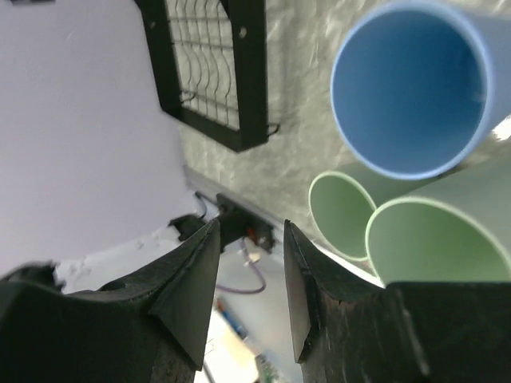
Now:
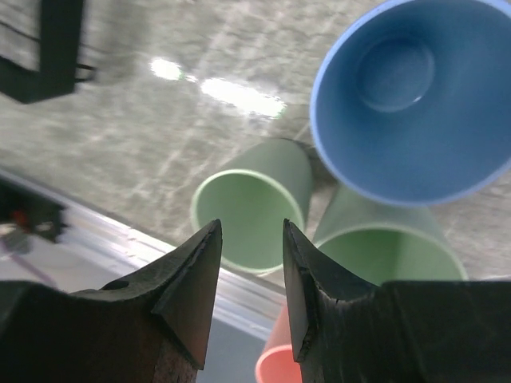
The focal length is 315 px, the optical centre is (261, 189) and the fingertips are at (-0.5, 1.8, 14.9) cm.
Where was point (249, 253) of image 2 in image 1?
[350, 244]
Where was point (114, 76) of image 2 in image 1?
[289, 126]
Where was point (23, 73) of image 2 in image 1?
[234, 132]
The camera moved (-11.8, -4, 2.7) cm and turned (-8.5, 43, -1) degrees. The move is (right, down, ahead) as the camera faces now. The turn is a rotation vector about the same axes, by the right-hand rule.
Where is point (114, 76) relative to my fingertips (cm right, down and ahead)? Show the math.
In image 1: (289, 126)
Lens distortion: small
Corrected for the turn = (289, 126) rotated by (8.5, -43, 1) degrees = (11, 47)
Shift in x = 11 - 114 = -103 px
Pixels from centre = 11 - 261 = -250 px
Depth = (focal length * move right - pixels from centre * move ahead) / shift = (315 * (-11.8) - (-250) * 2.7) / (-103) = (-3717 - (-675)) / (-103) = -3042 / (-103) = 29.5 cm
Right of the camera ≈ -13.9 cm
Down from the camera ≈ -10.7 cm
Offset = (right, down, depth) - fingertips = (-13.9, -10.7, 29.5) - (-0.5, 1.8, 14.9) = (-13.4, -12.5, 14.6) cm
If I closed now, would that point be between the fingertips? no
